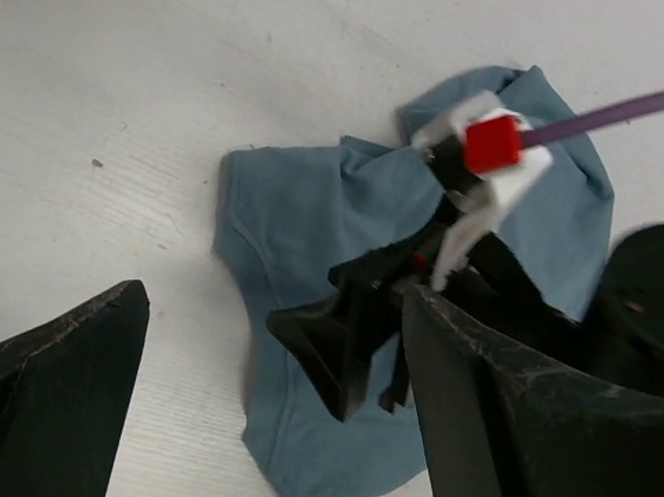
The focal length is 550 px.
[request] what's the real distance the point at (x=645, y=198) to the point at (x=229, y=69)
I need it in cm.
[reply] Approx. 46.8cm
[request] Checking: how far is the point at (x=182, y=370) from my camera right now, in cm?
[reply] Approx. 35.9cm
[request] Please tell me the depth of the point at (x=268, y=386) as seen from the camera. I need it in cm.
[reply] Approx. 38.6cm
[request] Judge whether the point at (x=645, y=198) lies more than 90cm away from the camera.
[reply] No
[request] Camera distance of the point at (x=340, y=453), in cm?
[reply] Approx. 41.4cm
[request] Camera distance of the point at (x=229, y=69), in cm?
[reply] Approx. 37.2cm
[request] What's the camera depth reading for the point at (x=43, y=344), in cm?
[reply] Approx. 9.5cm
[request] Guess how far the point at (x=589, y=151) is from the lens. I need it in cm.
[reply] Approx. 53.6cm
